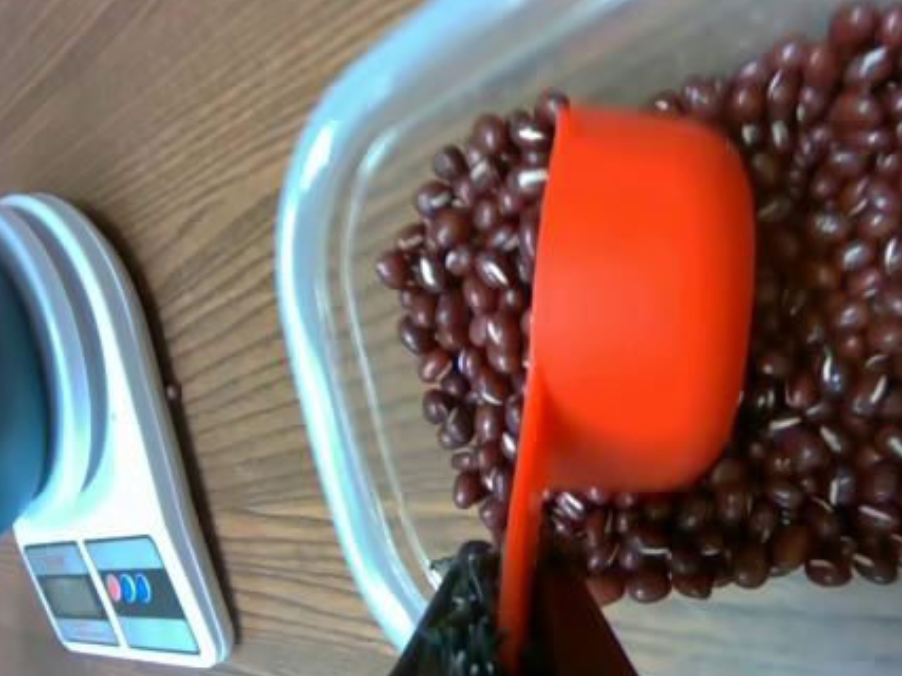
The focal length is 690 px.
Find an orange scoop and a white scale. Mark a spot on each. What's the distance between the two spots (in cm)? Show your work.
Orange scoop: at (643, 282), depth ≈ 9.5 cm
White scale: at (106, 529), depth ≈ 29.7 cm
Difference in the image plane ≈ 22.2 cm
Depth difference = 29.7 - 9.5 = 20.2 cm
Distance = √(difference in the image plane² + depth difference²) = √(22.2² + 20.2²) = 30.0 cm
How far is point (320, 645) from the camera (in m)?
0.26
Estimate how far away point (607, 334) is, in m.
0.10
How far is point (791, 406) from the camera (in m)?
0.12
